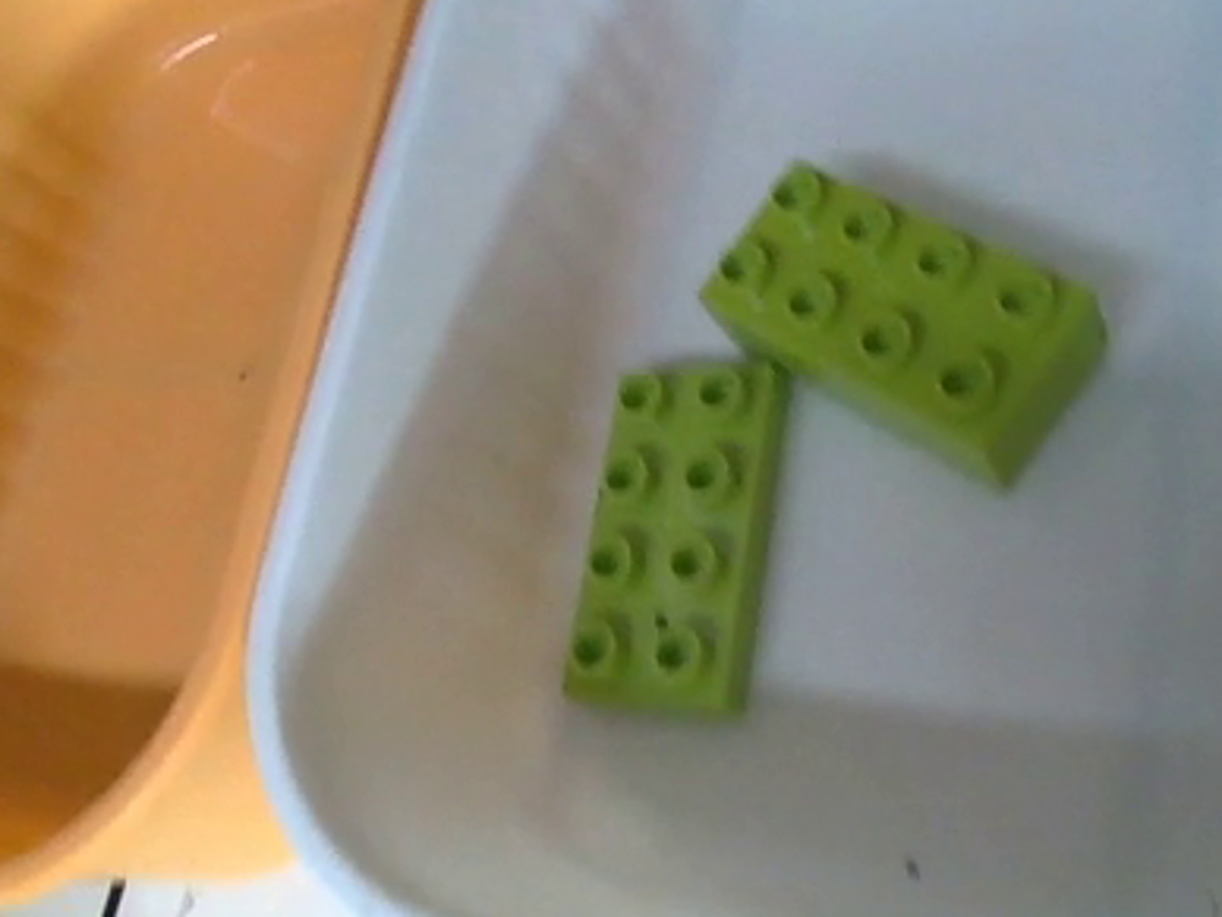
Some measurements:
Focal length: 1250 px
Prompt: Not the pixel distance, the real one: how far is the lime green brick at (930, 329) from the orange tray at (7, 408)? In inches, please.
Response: 9.4

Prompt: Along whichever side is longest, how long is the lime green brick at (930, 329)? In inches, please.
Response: 2.6

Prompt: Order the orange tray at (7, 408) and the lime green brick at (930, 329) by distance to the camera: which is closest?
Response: lime green brick

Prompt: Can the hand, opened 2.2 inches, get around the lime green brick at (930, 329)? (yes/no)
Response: Yes.

